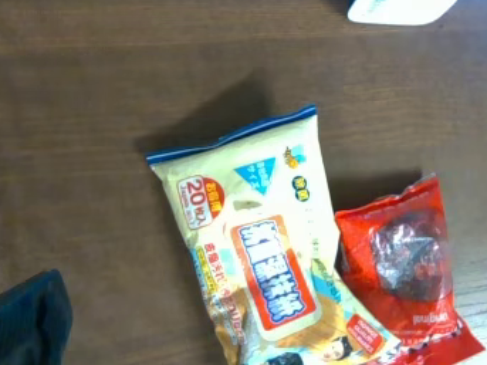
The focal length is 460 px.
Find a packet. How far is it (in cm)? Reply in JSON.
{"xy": [300, 333], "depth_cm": 34.0}
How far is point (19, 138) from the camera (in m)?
0.354
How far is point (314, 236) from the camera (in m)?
0.360
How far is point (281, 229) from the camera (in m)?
0.356
